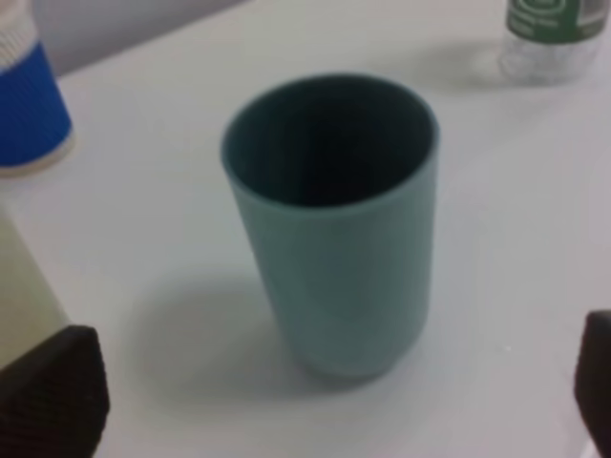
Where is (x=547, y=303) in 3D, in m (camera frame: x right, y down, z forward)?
(0.118, 0.036, 0.291)

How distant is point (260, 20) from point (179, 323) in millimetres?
343

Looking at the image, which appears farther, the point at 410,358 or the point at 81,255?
the point at 81,255

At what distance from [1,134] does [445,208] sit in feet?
0.912

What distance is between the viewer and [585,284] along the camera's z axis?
0.972 ft

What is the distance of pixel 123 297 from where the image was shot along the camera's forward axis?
12.50 inches

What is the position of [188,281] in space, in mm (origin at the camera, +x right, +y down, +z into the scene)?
(-68, 27, 321)

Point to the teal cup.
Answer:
[334, 224]

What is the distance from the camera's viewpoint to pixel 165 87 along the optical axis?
1.520ft

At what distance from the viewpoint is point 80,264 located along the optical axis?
0.337 metres

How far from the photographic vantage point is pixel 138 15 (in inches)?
19.94

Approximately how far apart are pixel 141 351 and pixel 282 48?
0.996ft

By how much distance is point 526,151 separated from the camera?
14.41 inches

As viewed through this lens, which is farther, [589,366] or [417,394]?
[417,394]

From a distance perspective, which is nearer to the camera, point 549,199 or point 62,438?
point 62,438

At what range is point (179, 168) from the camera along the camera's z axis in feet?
1.284

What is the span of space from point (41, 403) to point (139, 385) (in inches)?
7.71

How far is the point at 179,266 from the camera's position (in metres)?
0.330
